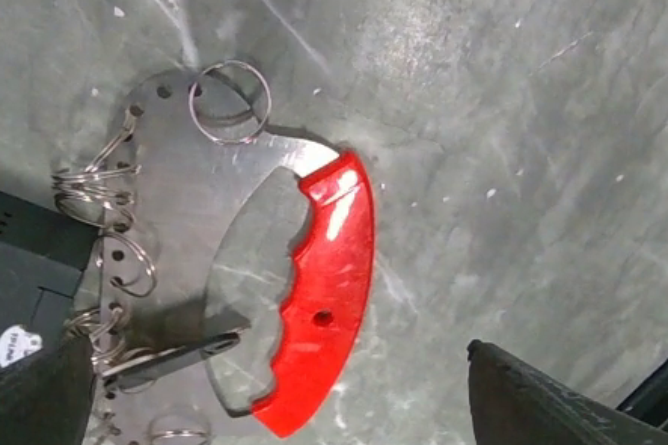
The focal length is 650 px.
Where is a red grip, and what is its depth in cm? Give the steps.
Pixel: (321, 309)
Opposite edges: (292, 289), (366, 304)
Span in the image = √((366 - 292)² + (304 - 289)²) = 76 px
Actual span ≈ 2.7 cm
Distance from the camera = focal length · actual span / span in the image = 650 · 2.7 / 76 = 23.1 cm
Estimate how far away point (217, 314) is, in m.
0.228
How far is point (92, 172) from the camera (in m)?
0.193
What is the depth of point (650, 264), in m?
0.239
